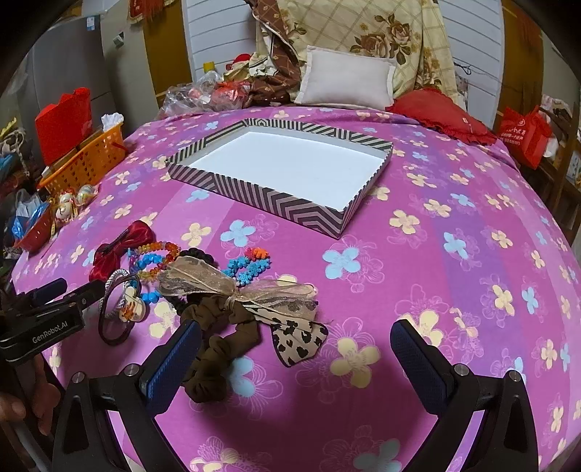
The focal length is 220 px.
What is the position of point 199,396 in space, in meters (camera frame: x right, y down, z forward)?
(-0.063, 0.094, 0.122)

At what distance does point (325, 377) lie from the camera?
0.14 m

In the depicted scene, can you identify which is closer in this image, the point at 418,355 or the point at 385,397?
the point at 418,355

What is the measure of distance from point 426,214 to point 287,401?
0.26 metres

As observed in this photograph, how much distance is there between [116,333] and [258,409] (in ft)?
0.53

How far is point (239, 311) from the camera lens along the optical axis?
15.4 cm

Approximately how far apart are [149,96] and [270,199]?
163.1 centimetres

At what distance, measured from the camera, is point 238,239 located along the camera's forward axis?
237 millimetres

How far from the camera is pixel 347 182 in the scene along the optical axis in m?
0.30

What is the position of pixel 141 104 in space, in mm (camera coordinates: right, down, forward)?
(-1097, -1123, 1057)

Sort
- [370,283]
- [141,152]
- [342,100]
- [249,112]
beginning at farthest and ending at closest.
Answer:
[342,100]
[249,112]
[141,152]
[370,283]

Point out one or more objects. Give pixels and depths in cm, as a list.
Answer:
- red cushion (439, 113): 50.5 cm
- pale pillow (345, 80): 69.6 cm
- empty striped box (291, 171): 32.2 cm
- leopard ribbon bow (232, 312): 15.7 cm

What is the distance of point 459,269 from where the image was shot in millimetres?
193

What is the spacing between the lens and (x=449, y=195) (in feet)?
0.92

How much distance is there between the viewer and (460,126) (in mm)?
465

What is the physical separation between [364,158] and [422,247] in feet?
0.67

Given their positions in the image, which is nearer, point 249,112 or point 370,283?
point 370,283

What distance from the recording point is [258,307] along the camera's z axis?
5.99 inches
